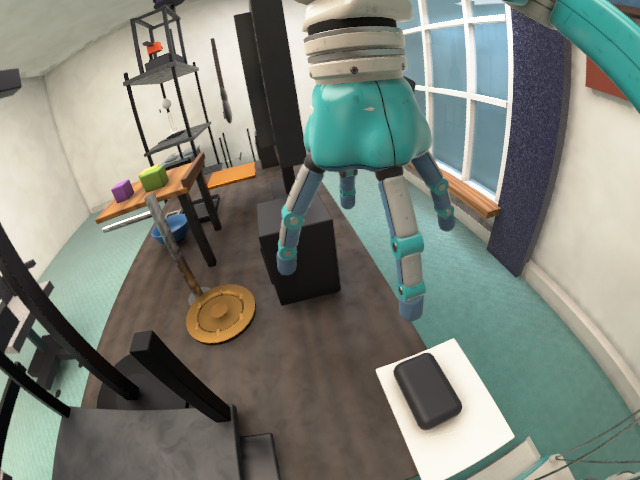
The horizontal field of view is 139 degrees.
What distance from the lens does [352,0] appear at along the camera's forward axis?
88 millimetres

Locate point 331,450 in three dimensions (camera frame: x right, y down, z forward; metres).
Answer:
(0.014, 0.251, 0.245)

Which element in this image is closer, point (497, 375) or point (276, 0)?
point (276, 0)

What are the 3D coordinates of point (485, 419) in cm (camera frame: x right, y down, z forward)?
(20.7, 22.4, 23.0)

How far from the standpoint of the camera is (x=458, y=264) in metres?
1.491

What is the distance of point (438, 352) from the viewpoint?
12.91 inches

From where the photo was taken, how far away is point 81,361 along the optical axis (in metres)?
0.215

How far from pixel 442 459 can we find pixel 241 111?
401.1 centimetres

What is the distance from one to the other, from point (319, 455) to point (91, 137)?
4.814 meters

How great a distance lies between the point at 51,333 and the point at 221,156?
12.882 feet

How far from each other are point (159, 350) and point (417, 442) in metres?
0.293

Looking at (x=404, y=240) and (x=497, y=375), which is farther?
(x=497, y=375)

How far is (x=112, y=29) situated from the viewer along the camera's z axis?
202.6 centimetres

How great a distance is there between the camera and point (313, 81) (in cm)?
336.6

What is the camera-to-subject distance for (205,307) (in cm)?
46.1

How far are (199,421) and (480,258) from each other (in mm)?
1726

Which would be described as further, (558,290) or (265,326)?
(558,290)

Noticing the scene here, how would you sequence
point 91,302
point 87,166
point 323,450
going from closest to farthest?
point 323,450 < point 91,302 < point 87,166

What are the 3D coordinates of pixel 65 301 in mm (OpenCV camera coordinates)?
(-2409, 582, 1623)

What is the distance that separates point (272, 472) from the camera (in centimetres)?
22.0

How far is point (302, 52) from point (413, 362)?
397.7 centimetres

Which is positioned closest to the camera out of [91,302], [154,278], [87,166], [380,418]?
[380,418]

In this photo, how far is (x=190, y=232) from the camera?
0.715 meters
